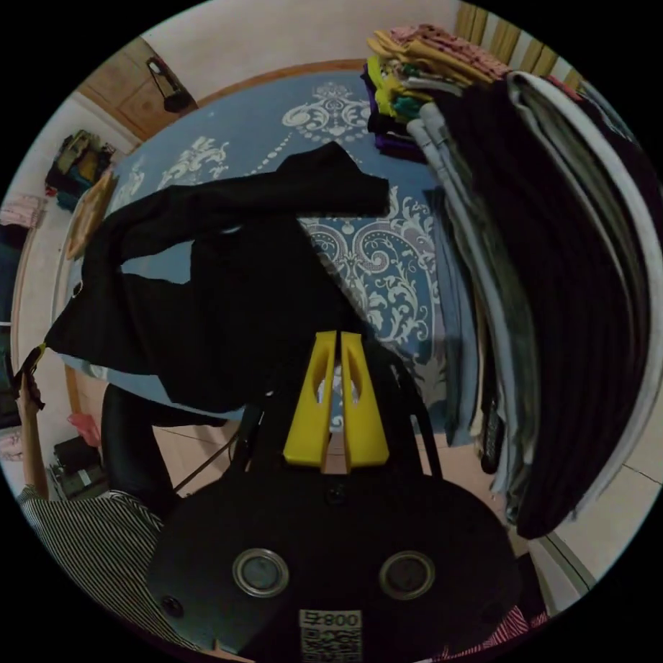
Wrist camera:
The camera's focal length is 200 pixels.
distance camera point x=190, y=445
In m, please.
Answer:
0.96 m
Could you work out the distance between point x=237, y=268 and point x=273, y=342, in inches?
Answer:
6 in
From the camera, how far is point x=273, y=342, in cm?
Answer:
28 cm
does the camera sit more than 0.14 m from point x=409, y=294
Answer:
yes
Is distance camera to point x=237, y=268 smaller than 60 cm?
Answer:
yes
